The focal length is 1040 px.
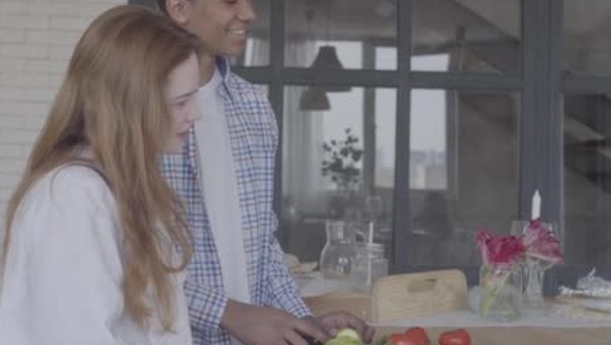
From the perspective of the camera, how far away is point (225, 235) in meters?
2.30

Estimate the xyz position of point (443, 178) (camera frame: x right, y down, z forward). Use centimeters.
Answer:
(67, 3, 507)

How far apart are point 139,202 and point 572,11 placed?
400cm

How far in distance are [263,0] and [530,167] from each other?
1430 millimetres

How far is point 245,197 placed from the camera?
7.63 ft

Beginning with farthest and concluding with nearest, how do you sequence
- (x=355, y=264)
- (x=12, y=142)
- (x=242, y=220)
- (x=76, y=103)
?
(x=12, y=142), (x=355, y=264), (x=242, y=220), (x=76, y=103)

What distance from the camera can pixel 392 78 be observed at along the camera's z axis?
4687mm

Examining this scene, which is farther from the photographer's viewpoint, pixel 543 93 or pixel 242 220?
pixel 543 93

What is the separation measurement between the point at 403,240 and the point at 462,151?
0.71 meters

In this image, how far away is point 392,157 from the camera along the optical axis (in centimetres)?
480

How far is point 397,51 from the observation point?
15.3 feet

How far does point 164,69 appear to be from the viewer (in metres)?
1.50

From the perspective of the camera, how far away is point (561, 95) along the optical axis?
4.72 metres

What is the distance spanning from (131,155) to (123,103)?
75 millimetres

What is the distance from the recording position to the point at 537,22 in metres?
4.70

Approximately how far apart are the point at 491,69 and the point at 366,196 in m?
0.82

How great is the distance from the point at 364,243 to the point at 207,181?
1043 millimetres

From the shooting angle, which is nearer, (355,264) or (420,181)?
(355,264)

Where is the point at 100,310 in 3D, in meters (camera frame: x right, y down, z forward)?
(-0.27, 0.18, 1.38)

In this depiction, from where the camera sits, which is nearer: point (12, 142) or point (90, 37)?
point (90, 37)

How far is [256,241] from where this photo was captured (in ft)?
7.66

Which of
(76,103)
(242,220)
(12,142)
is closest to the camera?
(76,103)

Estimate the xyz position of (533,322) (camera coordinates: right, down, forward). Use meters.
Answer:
(0.57, 0.37, 2.60)
